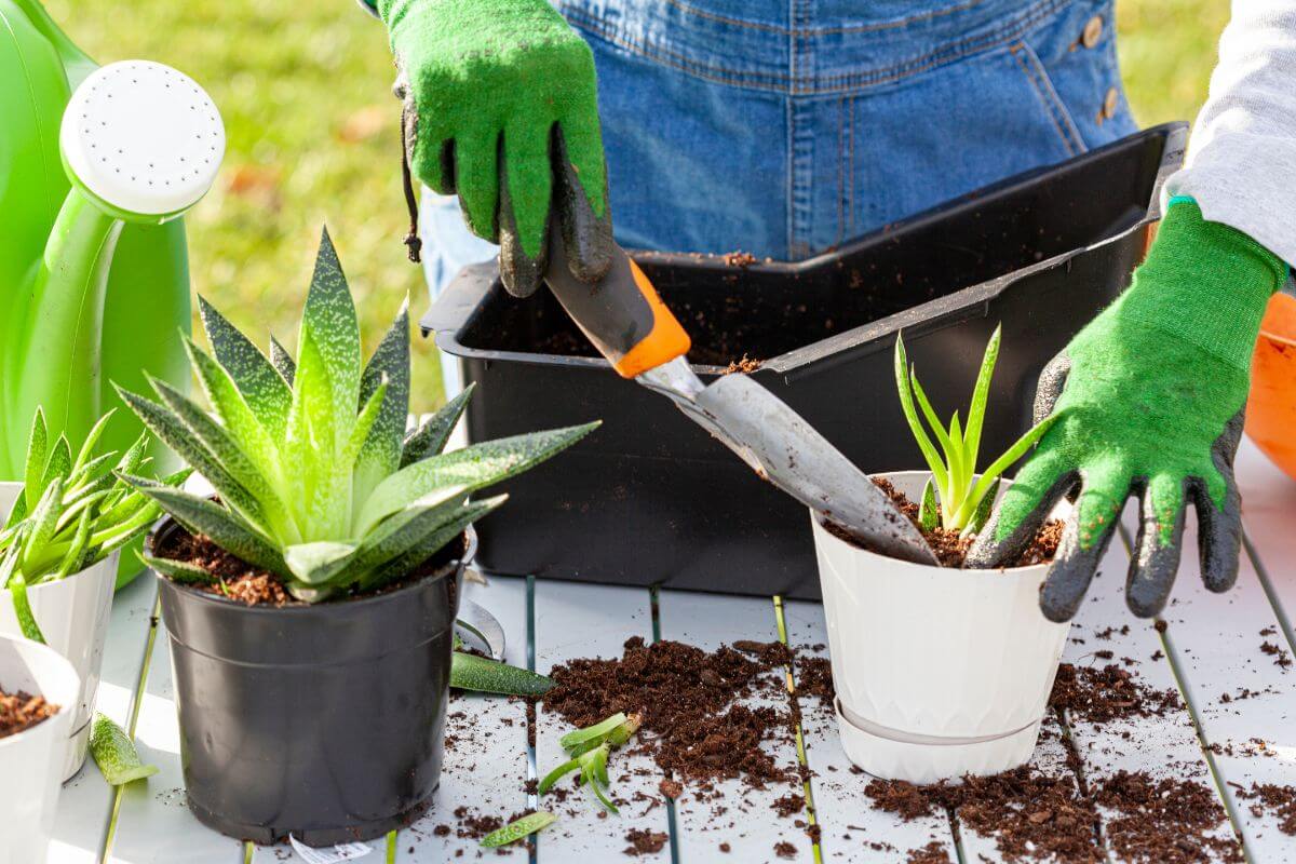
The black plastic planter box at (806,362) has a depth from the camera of 120.6 centimetres.
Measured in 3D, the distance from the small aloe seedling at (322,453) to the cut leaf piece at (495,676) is 20.2 centimetres.
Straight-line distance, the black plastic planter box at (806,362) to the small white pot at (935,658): 20.1 centimetres.
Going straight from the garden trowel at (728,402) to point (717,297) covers 31.5 centimetres.
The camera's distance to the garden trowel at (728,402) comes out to 110.7 centimetres.
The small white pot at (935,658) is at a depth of 107.8 centimetres.
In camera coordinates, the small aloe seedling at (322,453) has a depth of 102.7 centimetres.
